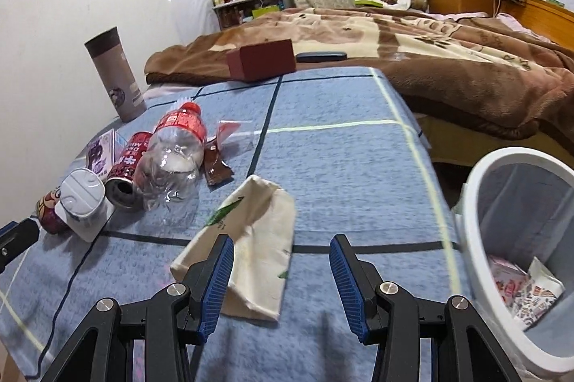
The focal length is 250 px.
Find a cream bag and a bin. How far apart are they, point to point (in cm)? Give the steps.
Cream bag: pixel (252, 251), depth ≈ 15.3 cm
Bin: pixel (487, 170), depth ≈ 17.5 cm
Gap in the image plane ≈ 22.1 cm
Depth gap = 17.5 - 15.3 = 2.2 cm
Total distance = √(gap in the image plane² + depth gap²) = √(22.1² + 2.2²) = 22.2 cm
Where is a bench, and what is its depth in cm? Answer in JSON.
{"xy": [346, 162], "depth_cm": 22.1}
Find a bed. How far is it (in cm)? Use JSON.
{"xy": [466, 53], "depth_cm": 56.5}
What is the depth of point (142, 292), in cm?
15.9
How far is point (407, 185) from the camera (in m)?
0.186
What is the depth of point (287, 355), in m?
0.114
